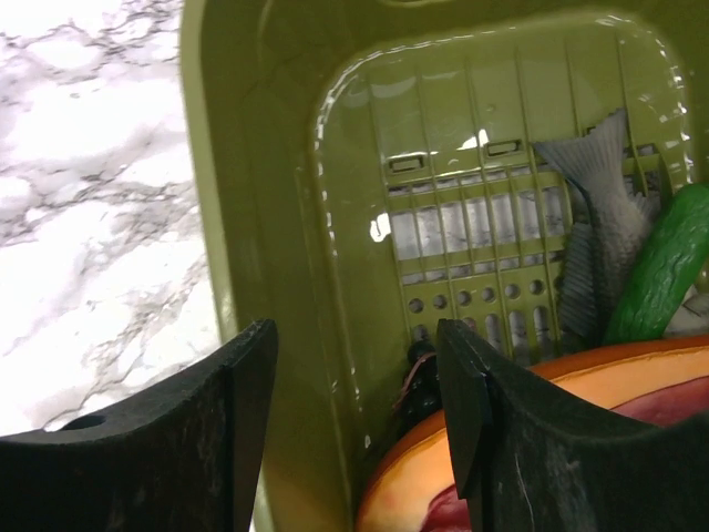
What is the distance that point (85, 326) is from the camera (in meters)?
0.356

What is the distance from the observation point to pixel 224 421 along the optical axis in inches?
3.82

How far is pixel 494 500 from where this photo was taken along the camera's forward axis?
8.2cm

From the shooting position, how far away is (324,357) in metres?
0.285

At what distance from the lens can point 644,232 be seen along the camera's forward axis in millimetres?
282

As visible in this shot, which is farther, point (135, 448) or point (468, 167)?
point (468, 167)

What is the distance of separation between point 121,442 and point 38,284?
1.183ft

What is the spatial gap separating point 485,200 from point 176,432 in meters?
0.280

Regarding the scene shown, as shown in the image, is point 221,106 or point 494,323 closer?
point 221,106

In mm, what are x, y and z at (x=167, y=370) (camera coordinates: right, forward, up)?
(-134, 351, -75)

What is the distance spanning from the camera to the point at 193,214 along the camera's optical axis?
1.129ft

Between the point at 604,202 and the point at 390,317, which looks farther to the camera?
the point at 390,317

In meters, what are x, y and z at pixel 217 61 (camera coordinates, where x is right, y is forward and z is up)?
(-0.052, 0.185, 0.078)

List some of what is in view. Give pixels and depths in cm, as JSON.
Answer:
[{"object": "grey toy fish", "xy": [599, 216], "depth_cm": 29.0}, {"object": "green cucumber", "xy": [669, 261], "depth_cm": 25.4}, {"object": "orange-red slice", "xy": [616, 388], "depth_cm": 22.8}]

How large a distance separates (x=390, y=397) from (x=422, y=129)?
0.183 metres

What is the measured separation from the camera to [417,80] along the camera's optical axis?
1.051ft

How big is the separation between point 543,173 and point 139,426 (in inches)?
11.91

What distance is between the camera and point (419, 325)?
327 mm
